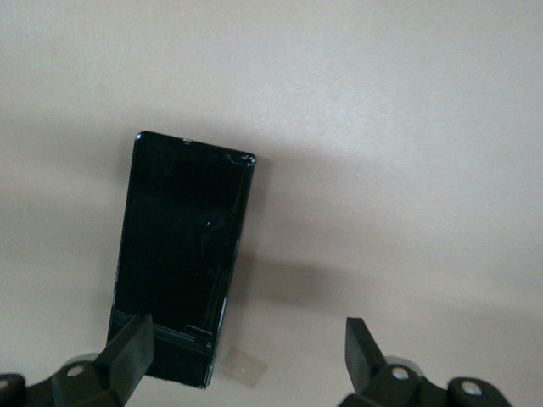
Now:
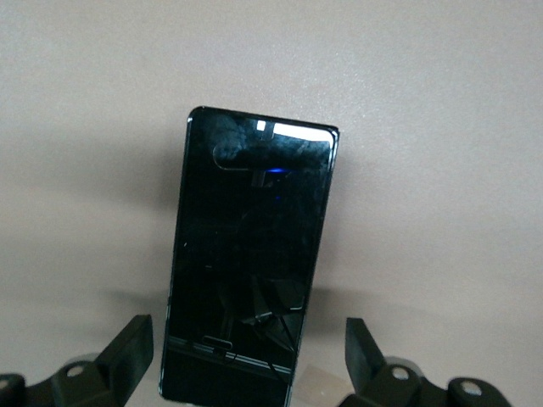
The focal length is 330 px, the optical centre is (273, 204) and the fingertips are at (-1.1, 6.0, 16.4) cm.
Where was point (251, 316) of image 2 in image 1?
[187, 299]
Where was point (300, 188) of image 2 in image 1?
[224, 205]
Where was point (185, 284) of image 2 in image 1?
[129, 270]
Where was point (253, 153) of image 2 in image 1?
[186, 173]
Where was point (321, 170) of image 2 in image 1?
[240, 190]
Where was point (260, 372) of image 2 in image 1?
[187, 345]
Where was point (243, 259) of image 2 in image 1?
[175, 257]
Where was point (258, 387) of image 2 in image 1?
[184, 359]
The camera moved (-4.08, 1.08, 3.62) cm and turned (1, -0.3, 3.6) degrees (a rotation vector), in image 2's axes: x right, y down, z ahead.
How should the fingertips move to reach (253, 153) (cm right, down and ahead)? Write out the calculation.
In image 1: (186, 173)
Lens distortion: small
Corrected for the turn = (186, 173) rotated by (-1, 0.3, -3.6) degrees = (186, 184)
Shift in x = 186 − 253 = -67 px
Pixels from centre = 186 − 273 = -87 px
Depth = (focal length × move right − pixels from centre × move ahead) ÷ shift = (330 × (-4.08) − (-87) × 3.62) ÷ (-67) = (-1346.4 − (-314.94)) ÷ (-67) = -1031.46 ÷ (-67) = 15.4 cm
Right of the camera = (x − centre x) × depth ÷ focal length = (253 − 273) × 15.4 ÷ 330 = -0.9 cm
Down from the camera = (y − centre y) × depth ÷ focal length = (153 − 204) × 15.4 ÷ 330 = -2.4 cm
Offset = (right, down, depth) − fingertips = (-0.9, -2.4, 15.4) − (-1.1, 6.0, 16.4) = (0.2, -8.4, -1.0) cm
Would the fingertips close on that exact spot? no
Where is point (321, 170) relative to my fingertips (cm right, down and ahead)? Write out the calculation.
In image 1: (240, 190)
Lens distortion: small
Corrected for the turn = (240, 190) rotated by (-1, 0.3, -3.6) degrees = (241, 198)
Shift in x = 241 − 321 = -80 px
Pixels from centre = 241 − 273 = -32 px
Depth = (focal length × move right − pixels from centre × move ahead) ÷ shift = (330 × (-4.08) − (-32) × 3.62) ÷ (-80) = (-1346.4 − (-115.84)) ÷ (-80) = -1230.56 ÷ (-80) = 15.4 cm
Right of the camera = (x − centre x) × depth ÷ focal length = (321 − 273) × 15.4 ÷ 330 = 2.2 cm
Down from the camera = (y − centre y) × depth ÷ focal length = (170 − 204) × 15.4 ÷ 330 = -1.6 cm
Offset = (right, down, depth) − fingertips = (2.2, -1.6, 15.4) − (-1.1, 6.0, 16.4) = (3.3, -7.6, -1.0) cm
Would the fingertips close on that exact spot? no
